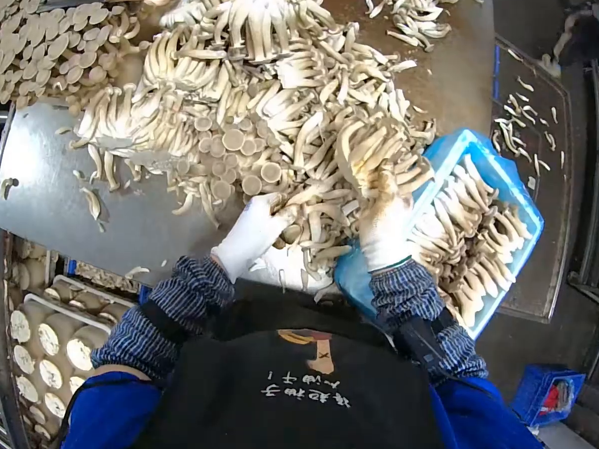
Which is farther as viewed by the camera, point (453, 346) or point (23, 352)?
point (23, 352)

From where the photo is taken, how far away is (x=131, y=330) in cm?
33.8

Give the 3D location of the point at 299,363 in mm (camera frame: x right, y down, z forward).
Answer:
(1, 152, 312)

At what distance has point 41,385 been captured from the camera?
666mm

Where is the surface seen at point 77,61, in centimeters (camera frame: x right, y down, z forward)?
(-32.9, -25.7, 32.4)

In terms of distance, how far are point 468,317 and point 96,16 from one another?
844 mm

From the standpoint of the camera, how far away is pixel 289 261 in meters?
0.637

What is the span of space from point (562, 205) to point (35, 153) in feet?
5.524

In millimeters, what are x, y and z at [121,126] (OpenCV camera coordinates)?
(-286, -165, 422)

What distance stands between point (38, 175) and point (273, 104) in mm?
626

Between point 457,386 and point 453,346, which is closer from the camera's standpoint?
point 457,386

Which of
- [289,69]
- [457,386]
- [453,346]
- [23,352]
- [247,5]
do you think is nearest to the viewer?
[457,386]

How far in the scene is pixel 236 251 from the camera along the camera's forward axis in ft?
1.398

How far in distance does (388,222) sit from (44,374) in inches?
44.59

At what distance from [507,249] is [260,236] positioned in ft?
1.733

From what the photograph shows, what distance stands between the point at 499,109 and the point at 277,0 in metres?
0.790

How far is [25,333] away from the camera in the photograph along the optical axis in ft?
2.181

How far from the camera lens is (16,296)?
0.872 m

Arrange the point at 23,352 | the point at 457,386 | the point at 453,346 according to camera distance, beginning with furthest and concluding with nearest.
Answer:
the point at 23,352
the point at 453,346
the point at 457,386

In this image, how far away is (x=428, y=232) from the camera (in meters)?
0.531

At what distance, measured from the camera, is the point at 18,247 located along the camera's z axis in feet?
2.715

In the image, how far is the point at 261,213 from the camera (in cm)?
44.9
